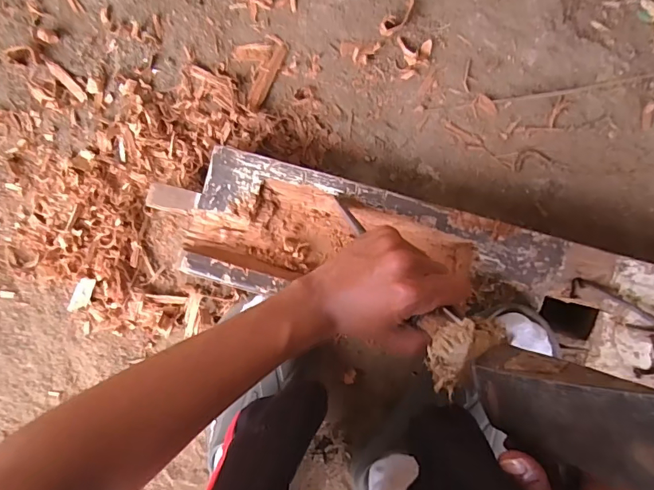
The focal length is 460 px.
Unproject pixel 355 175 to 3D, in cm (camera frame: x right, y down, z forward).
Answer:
(3.0, -7.6, 50.3)

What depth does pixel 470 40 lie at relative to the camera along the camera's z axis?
487 mm

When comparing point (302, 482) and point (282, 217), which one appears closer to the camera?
point (282, 217)

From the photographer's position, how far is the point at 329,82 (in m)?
0.492

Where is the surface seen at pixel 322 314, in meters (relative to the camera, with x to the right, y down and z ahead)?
(-0.004, 0.056, 0.366)

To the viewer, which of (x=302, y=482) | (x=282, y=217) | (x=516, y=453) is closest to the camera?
(x=516, y=453)

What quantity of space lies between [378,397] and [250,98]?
362mm

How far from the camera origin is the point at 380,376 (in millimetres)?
526

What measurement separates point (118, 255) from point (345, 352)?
27.8 centimetres

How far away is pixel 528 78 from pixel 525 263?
19.3 cm

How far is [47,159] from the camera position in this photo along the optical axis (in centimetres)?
49.6

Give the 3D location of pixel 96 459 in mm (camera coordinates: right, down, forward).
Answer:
(-140, 131, 268)

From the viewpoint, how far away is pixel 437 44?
1.604 ft

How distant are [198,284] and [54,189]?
0.643ft

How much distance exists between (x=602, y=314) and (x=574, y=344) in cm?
3.9

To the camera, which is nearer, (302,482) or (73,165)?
(73,165)

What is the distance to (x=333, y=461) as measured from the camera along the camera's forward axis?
538 millimetres

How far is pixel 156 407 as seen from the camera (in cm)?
29.9

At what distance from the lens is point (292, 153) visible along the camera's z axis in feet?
1.653

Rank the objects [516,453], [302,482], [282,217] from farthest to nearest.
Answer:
1. [302,482]
2. [282,217]
3. [516,453]

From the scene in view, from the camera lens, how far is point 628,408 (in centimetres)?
23.9

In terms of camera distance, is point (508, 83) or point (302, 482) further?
point (302, 482)

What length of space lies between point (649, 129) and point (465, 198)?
0.640ft
